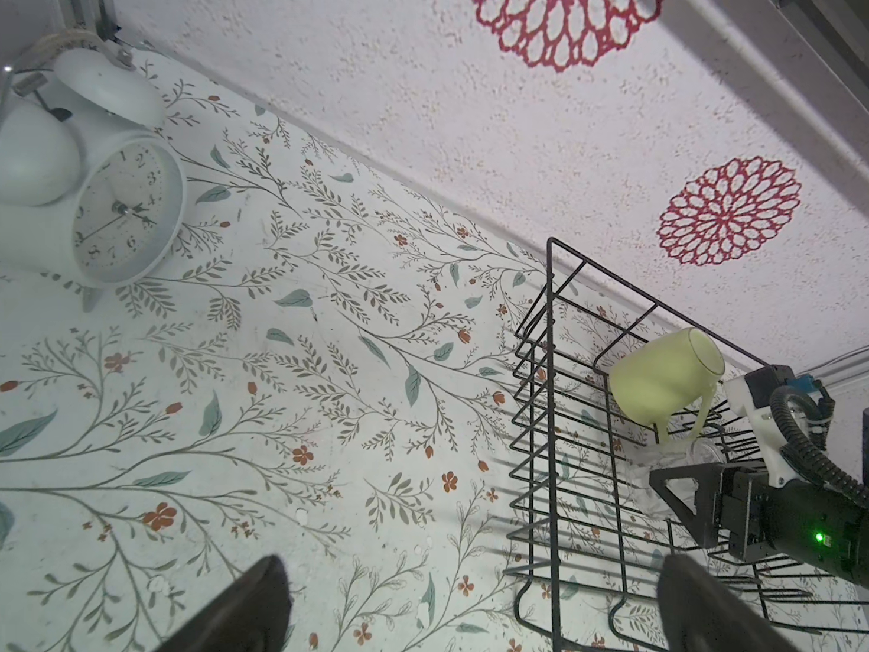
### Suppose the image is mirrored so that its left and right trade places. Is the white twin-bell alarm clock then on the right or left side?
right

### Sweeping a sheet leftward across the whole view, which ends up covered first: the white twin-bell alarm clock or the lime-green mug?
the lime-green mug

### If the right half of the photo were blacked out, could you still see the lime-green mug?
no

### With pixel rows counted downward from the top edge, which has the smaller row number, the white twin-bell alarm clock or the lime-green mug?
the white twin-bell alarm clock

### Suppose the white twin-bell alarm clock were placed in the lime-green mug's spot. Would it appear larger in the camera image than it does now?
no

